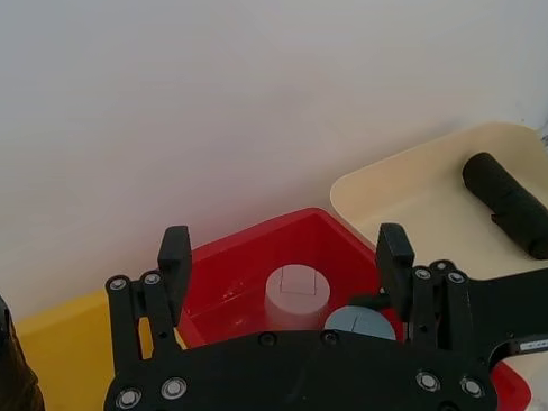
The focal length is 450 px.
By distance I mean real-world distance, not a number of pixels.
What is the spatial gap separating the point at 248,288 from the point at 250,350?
13.14 inches

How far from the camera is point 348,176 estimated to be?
0.478 meters

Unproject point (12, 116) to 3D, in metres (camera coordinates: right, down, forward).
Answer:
(-0.182, -0.062, 0.309)

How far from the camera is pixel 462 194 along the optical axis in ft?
1.946

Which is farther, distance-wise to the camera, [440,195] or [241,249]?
[440,195]

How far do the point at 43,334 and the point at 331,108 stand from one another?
0.341 m

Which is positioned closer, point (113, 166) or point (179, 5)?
point (179, 5)

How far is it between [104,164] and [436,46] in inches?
15.58

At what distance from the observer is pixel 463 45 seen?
544 millimetres

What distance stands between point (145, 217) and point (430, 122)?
0.397 m

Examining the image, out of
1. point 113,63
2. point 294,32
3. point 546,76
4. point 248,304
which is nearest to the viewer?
point 113,63

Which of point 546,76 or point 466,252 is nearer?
point 466,252

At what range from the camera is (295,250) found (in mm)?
450

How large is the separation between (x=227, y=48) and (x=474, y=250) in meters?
0.353

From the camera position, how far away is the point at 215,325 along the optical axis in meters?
0.412

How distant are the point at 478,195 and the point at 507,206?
55mm

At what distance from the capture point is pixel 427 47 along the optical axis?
51.0cm

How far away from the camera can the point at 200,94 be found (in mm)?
382

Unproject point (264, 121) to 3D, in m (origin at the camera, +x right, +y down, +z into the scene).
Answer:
(-0.009, -0.082, 0.435)

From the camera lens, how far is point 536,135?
579 mm

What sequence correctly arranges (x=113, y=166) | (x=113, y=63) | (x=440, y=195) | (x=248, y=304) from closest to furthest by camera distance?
(x=113, y=63) < (x=113, y=166) < (x=248, y=304) < (x=440, y=195)

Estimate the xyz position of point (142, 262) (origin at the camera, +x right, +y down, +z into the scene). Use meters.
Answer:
(-0.130, 0.056, 0.441)

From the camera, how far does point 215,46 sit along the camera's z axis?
0.366 meters
